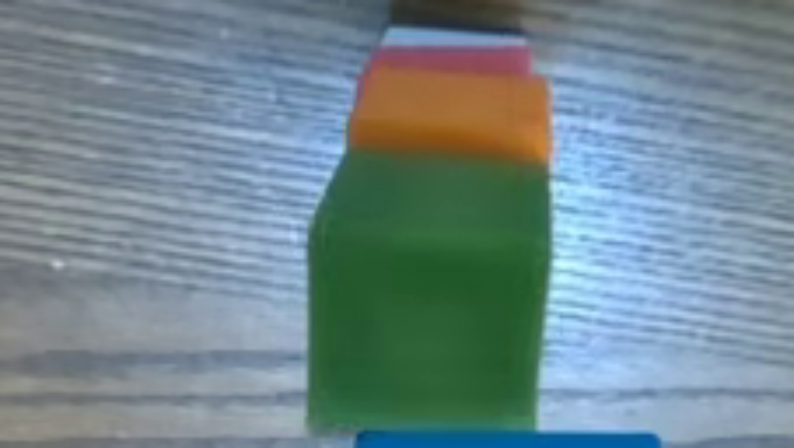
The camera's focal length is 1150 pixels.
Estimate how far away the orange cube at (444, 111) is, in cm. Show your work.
Real size ≈ 2.5 cm
Edge pixels: (359, 104), (547, 121)
Size in the image = √((547 - 359)² + (121 - 104)²) = 189 px
Depth = focal length · real size / size in the image = 1150 · 2.5 / 189 = 15.2 cm
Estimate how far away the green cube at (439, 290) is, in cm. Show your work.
Real size ≈ 2.6 cm
Edge pixels: (309, 290), (547, 290)
Size in the image = 547 - 309 = 238 px
Depth = focal length · real size / size in the image = 1150 · 2.6 / 238 = 12.6 cm
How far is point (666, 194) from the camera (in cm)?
22.7
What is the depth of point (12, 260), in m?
0.234
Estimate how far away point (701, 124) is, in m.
0.221
